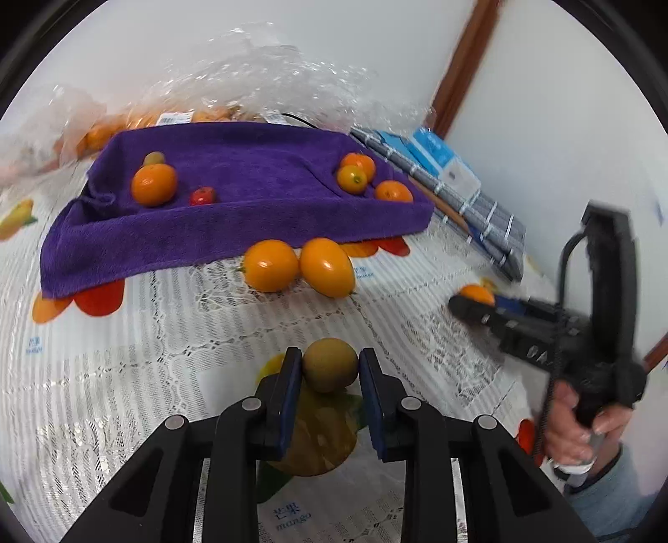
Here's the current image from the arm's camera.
<question>is the small brownish-green round fruit at (330, 362) down or up from the purple towel at (272, 176) in the frame</question>
<answer>Down</answer>
<question>Down or up: in the picture, where is the big orange at (270, 266) compared with the purple towel at (272, 176)?</question>
<answer>Down</answer>
<question>Is the big orange at (270, 266) farther from the camera than the purple towel at (272, 176)? Answer farther if so, closer if not.</question>
<answer>Closer</answer>
<question>The purple towel at (272, 176) stays put; to reach it, must the small brownish-green round fruit at (330, 362) move farther from the camera or closer to it?</question>
<answer>Farther</answer>
